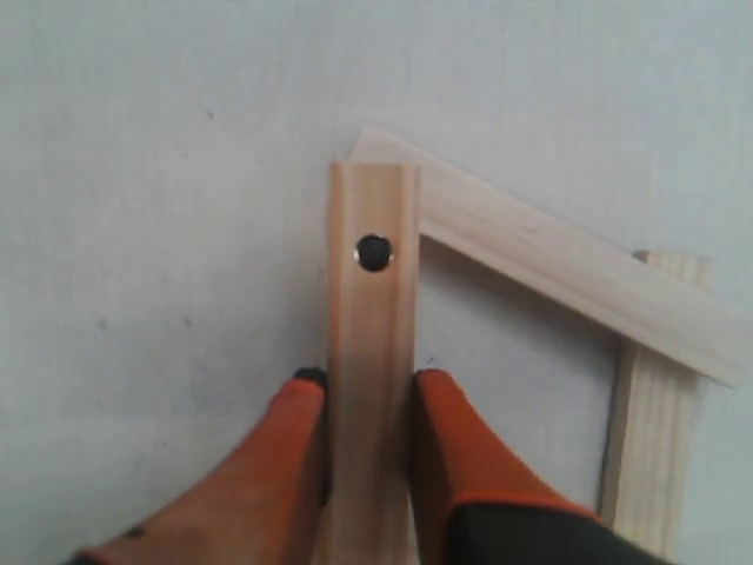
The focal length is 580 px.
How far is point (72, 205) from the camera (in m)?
0.131
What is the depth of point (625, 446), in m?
0.156
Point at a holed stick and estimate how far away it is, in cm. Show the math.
Position in the image: (372, 328)
Edge pixels: (327, 363), (413, 364)
Size in the image = √((413 − 327)² + (364 − 363)²) = 86 px
Actual size ≈ 1.5 cm
Distance from the camera = focal length × actual size / size in the image = 580 × 1.5 / 86 = 10.1 cm
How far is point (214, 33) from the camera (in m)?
0.134
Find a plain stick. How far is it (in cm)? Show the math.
Position in the image: (552, 265)
Edge pixels: (534, 290), (567, 223)
Size in the image = √((567 − 534)² + (290 − 223)²) = 75 px
Actual size ≈ 1.8 cm
Distance from the camera = focal length × actual size / size in the image = 580 × 1.8 / 75 = 13.9 cm
